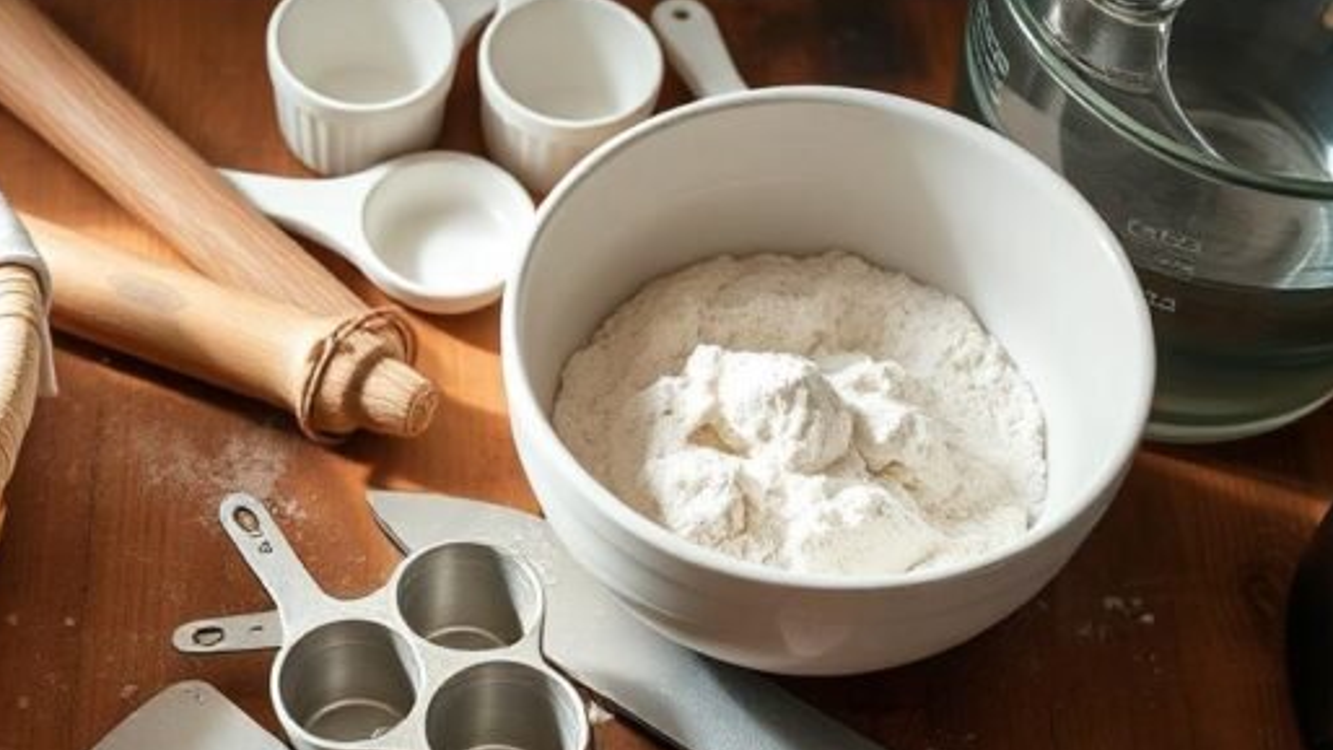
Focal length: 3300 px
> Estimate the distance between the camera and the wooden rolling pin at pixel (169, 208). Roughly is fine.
Depth: 103 centimeters.
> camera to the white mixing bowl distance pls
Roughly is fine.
I'd say 97 centimeters.
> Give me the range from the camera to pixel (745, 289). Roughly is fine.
The depth is 97 centimeters.
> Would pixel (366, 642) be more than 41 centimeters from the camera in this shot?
Yes
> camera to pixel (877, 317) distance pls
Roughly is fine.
About 97 centimeters.
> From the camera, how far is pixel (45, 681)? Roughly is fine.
Maybe 95 centimeters.
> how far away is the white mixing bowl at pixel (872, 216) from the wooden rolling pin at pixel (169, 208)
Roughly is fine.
It's about 22 centimeters.
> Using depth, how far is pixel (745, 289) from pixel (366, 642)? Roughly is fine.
Roughly 16 centimeters.
